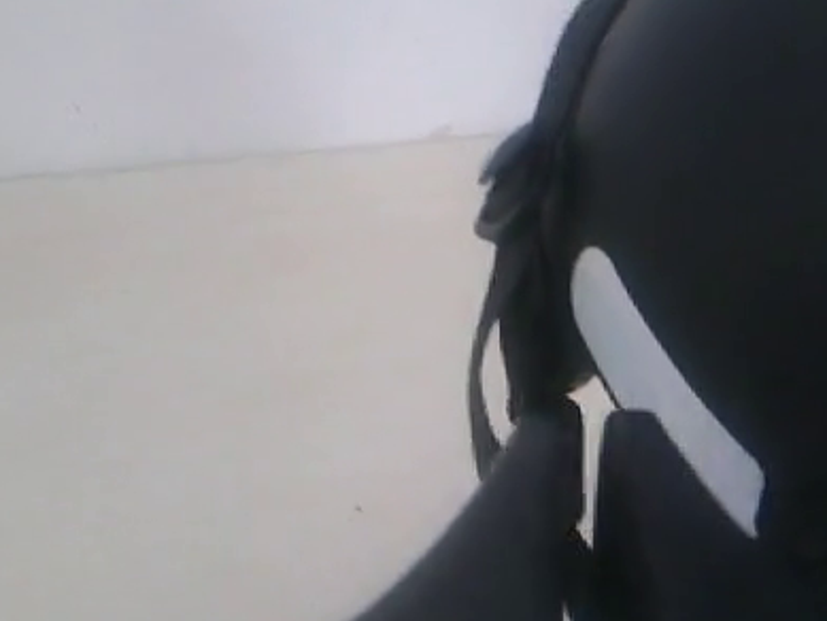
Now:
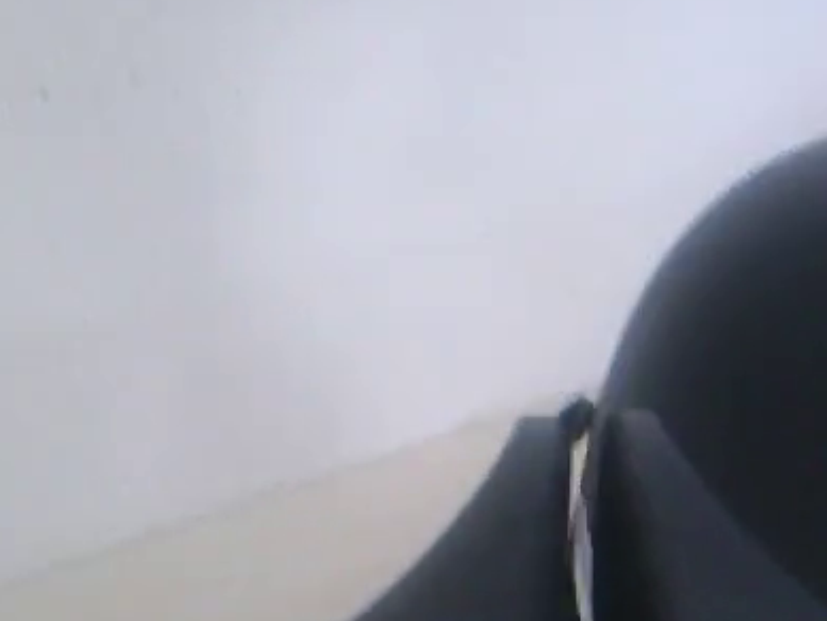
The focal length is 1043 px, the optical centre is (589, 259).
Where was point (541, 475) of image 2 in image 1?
on the gripper
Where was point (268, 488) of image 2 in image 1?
[220, 155]
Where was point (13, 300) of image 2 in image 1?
out of view
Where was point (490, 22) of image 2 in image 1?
out of view
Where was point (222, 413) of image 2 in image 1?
[180, 63]
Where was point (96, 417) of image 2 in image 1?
[45, 37]
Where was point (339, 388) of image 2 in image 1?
[306, 64]
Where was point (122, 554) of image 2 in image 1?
[61, 189]
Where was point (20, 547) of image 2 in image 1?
out of view
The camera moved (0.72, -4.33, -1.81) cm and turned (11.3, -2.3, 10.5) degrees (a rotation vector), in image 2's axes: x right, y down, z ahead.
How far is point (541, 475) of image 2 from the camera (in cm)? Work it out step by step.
In image 1: it moves with the camera, so can't triangulate
Depth by eye ~ 9.8 cm
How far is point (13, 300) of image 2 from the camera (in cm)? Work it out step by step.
In image 1: out of view, so can't triangulate
Depth by eye ~ 54.8 cm
